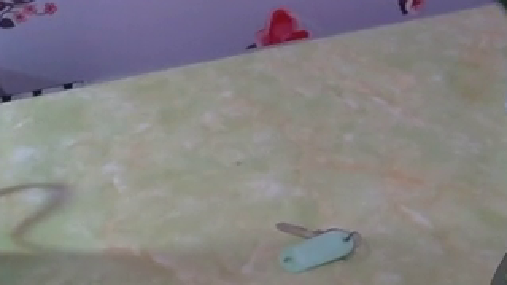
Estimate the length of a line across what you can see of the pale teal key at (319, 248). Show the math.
True size ≈ 4.3 cm
Edge pixels: (286, 248), (355, 248)
Size in the image = 355 - 286 = 69 px
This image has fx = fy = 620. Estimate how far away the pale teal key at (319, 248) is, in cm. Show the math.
Distance from the camera = focal length * true size / size in the image = 620 * 4.3 / 69 = 38.6 cm
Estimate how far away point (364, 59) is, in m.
0.62
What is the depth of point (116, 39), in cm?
67.3
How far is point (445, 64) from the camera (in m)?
0.60
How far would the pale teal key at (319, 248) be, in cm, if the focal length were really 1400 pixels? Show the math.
Distance from the camera = focal length * true size / size in the image = 1400 * 4.3 / 69 = 87.2 cm
